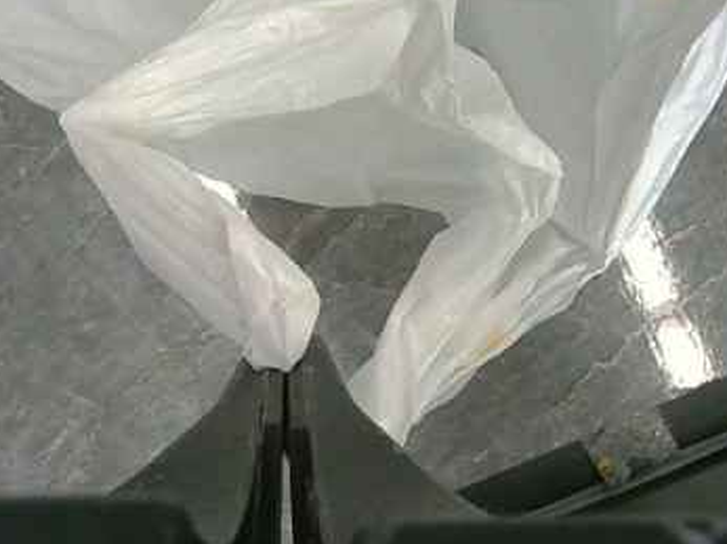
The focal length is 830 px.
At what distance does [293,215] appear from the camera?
0.333 m

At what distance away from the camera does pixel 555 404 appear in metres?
0.355

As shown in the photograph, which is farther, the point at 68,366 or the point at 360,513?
the point at 68,366

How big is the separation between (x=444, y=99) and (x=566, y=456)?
0.778 feet

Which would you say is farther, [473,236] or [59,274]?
[59,274]

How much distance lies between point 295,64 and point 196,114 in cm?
2.4

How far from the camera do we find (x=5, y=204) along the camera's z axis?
32.5cm

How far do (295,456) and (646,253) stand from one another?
28.3 cm

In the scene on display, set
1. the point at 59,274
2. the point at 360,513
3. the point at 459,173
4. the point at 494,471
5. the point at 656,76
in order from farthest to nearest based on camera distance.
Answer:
the point at 494,471 → the point at 59,274 → the point at 656,76 → the point at 459,173 → the point at 360,513

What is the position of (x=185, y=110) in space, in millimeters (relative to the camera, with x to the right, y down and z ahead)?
(-32, -30, 148)

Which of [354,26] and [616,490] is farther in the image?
[616,490]

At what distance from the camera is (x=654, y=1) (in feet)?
0.777

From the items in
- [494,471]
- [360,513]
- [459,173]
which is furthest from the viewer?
[494,471]

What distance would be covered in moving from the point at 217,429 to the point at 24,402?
27.3 cm

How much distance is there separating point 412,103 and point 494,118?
19 mm

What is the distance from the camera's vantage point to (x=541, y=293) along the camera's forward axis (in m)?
0.201

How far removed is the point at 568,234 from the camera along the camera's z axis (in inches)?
8.54

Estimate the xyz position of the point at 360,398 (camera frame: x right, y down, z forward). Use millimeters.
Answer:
(-1, 25, 166)

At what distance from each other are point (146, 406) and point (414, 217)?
137 mm

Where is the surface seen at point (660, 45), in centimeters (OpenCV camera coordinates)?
(8.0, -6.1, 22.6)

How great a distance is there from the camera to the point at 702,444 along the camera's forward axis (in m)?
0.373

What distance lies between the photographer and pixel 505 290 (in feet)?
0.632

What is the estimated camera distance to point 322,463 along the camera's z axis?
91 mm
